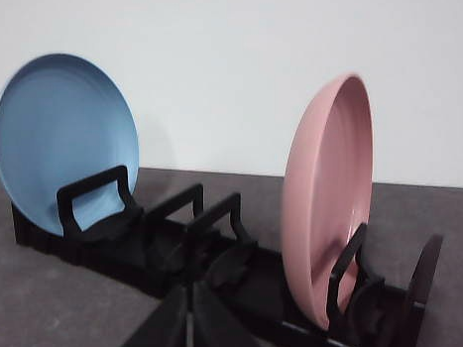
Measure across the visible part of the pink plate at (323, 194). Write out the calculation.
True size ≈ 17.1 cm
Edge pixels: (312, 319), (340, 77)
Size in pixels = √((340 − 312)² + (319 − 77)²) = 244 px
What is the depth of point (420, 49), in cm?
64.3
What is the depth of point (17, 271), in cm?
44.9
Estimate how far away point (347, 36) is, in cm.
65.2
